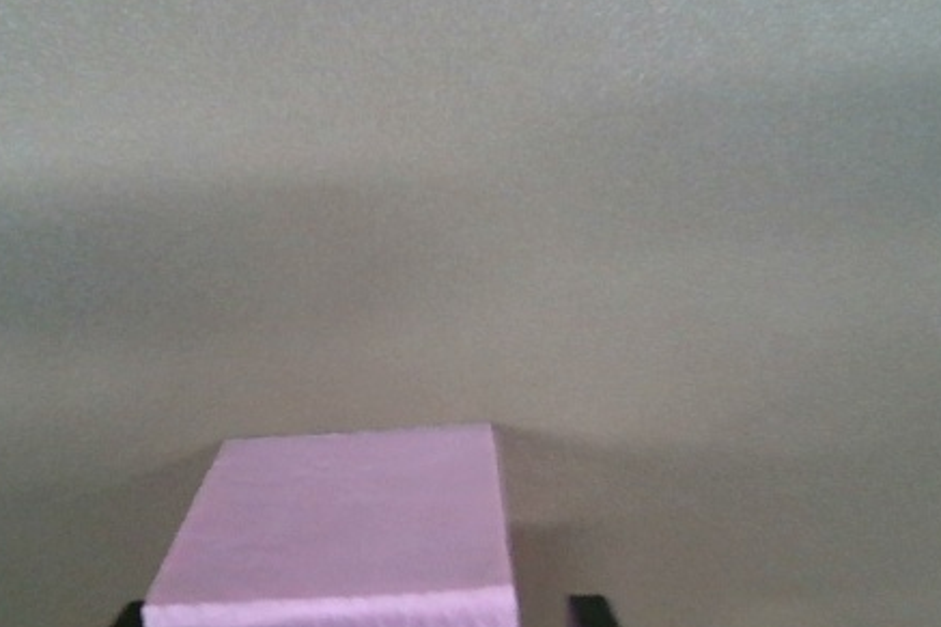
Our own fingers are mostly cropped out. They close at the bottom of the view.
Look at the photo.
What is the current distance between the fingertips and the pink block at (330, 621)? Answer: 5.2 cm.
